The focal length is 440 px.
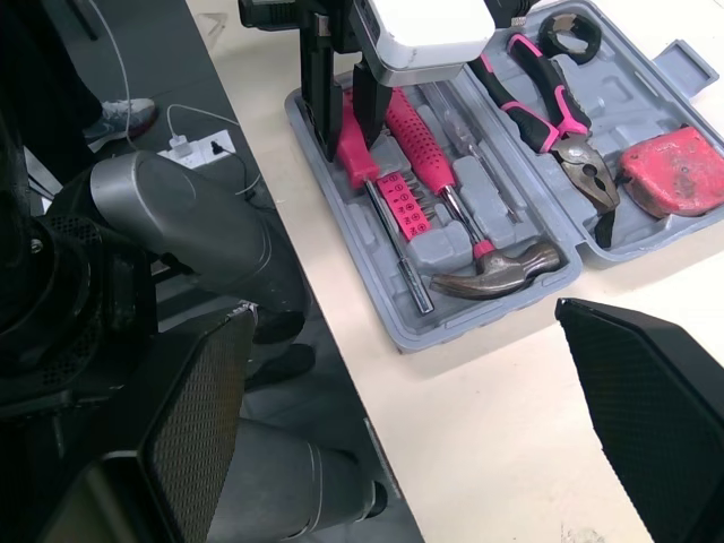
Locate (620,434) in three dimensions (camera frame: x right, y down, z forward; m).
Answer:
(0.046, 0.029, 0.080)

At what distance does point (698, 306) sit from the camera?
0.893ft

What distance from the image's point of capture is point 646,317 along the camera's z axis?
8.0cm

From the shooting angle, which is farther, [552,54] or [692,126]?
[552,54]

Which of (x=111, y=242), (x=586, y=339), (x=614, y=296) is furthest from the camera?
(x=111, y=242)

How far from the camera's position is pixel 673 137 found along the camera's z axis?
29.2 cm

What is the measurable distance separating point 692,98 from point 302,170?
29.7 centimetres

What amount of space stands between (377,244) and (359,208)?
0.087 feet

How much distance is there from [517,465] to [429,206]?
16.0 cm

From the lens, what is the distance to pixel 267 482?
1.105ft

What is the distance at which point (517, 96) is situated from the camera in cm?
32.4

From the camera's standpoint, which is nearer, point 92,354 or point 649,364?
point 649,364

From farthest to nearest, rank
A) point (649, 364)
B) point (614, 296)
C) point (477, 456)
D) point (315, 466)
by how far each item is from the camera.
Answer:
point (315, 466) → point (614, 296) → point (477, 456) → point (649, 364)

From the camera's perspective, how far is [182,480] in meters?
0.064

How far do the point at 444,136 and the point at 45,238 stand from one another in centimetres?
26.9

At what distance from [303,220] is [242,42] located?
0.583 ft

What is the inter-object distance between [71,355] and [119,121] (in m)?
1.070

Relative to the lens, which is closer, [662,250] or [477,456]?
[477,456]

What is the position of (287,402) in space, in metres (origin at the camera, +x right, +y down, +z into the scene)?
(-0.165, 0.272, 0.934)

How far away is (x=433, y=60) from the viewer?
16.8 centimetres

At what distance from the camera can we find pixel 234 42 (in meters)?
0.362

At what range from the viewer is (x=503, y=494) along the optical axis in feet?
0.776

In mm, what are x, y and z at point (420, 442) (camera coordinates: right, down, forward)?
(30, 94, 246)
